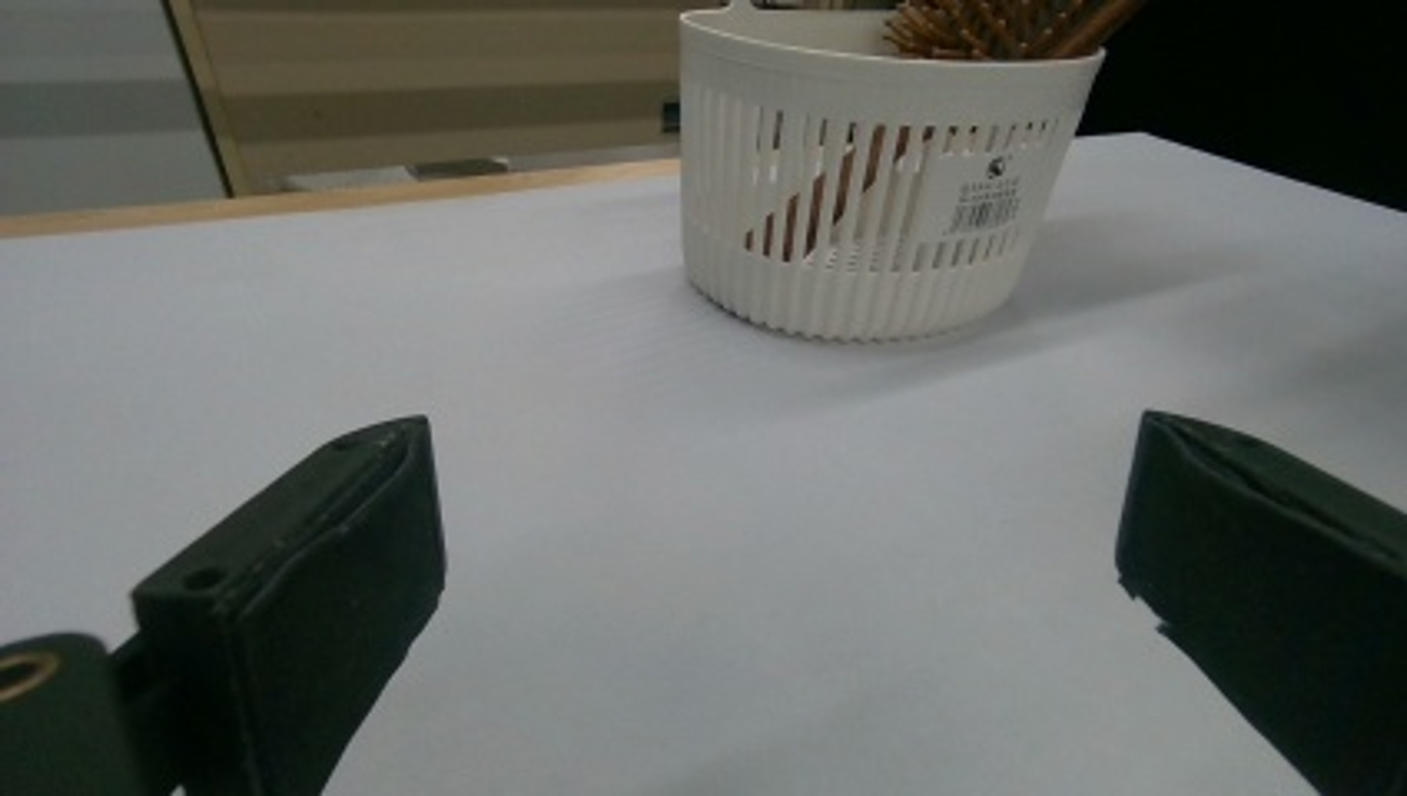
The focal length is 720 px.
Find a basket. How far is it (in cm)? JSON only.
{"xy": [864, 213], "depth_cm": 24.2}
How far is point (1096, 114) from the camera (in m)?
1.053
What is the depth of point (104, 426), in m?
0.213
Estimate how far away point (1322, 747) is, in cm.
6.8
